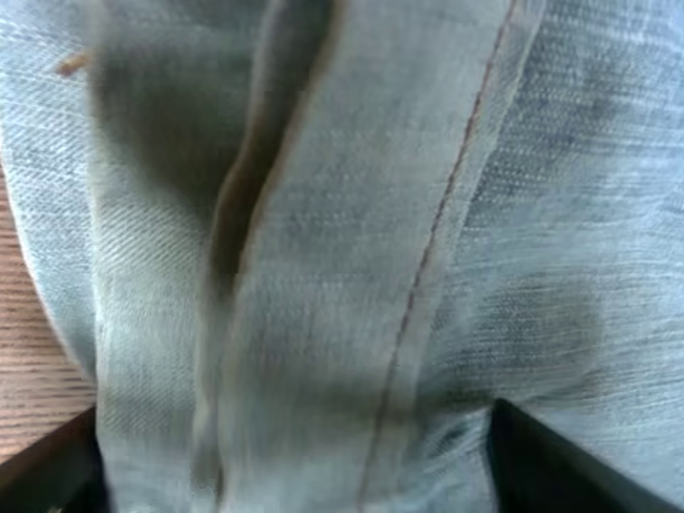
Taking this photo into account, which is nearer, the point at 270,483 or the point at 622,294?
the point at 270,483

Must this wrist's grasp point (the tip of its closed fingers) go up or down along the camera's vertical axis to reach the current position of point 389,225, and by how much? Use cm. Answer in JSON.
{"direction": "up", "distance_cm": 4.0}

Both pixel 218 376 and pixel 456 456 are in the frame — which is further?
pixel 456 456

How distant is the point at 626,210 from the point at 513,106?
45 mm

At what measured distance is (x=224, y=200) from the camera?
86 mm

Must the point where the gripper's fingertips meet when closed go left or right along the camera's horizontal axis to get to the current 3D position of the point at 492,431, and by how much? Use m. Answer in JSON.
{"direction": "right", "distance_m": 0.038}

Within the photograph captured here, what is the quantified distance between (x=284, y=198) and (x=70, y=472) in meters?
0.058

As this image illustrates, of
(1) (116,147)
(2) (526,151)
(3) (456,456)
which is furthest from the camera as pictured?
(3) (456,456)

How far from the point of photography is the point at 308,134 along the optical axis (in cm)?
8.3

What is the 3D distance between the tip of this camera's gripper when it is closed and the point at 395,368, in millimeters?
24

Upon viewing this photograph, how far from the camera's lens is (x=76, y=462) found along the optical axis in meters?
0.071

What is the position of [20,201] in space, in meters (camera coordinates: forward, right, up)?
(0.083, -0.061, 0.010)

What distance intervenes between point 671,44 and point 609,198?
34 millimetres

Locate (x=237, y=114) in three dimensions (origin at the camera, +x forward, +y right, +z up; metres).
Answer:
(0.084, -0.019, 0.026)

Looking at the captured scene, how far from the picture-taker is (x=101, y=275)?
0.085 m

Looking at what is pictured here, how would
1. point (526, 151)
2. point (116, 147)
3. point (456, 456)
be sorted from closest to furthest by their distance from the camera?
point (116, 147) → point (526, 151) → point (456, 456)

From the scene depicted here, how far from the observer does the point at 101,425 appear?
0.080 m

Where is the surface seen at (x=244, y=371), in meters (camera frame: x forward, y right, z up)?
(0.092, -0.020, -0.023)

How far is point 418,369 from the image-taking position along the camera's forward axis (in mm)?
111

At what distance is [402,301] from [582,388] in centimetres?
6.9

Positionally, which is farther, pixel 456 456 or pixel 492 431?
pixel 456 456

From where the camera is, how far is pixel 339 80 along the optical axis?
0.081 meters

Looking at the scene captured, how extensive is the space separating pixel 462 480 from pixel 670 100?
10.7 cm

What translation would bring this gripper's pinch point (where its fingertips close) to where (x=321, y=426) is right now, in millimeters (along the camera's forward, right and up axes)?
(7, 3, -4)

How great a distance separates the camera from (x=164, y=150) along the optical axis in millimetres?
82

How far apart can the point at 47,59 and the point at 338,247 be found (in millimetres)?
61

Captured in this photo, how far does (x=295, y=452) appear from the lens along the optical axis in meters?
0.100
